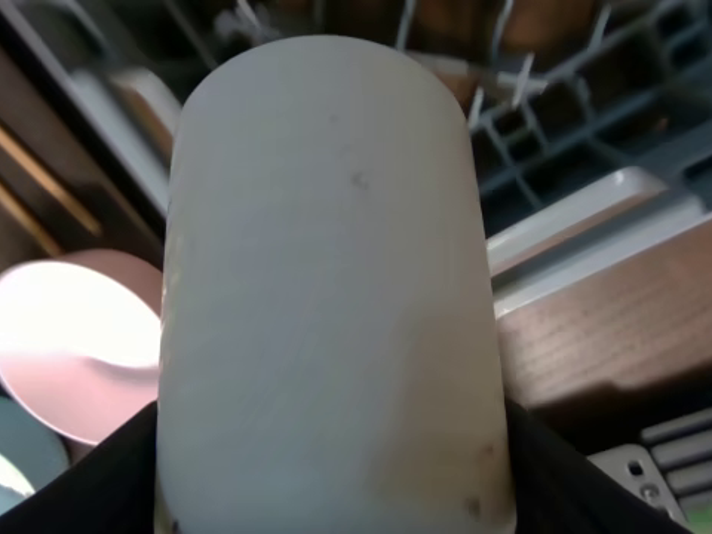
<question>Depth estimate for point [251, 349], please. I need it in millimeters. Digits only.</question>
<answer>67</answer>
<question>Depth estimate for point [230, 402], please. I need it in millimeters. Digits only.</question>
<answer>65</answer>
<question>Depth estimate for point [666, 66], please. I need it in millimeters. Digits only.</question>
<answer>196</answer>
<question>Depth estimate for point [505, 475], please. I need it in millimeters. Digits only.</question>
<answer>79</answer>
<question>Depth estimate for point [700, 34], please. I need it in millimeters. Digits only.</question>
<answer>190</answer>
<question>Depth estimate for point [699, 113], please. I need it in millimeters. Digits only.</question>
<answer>171</answer>
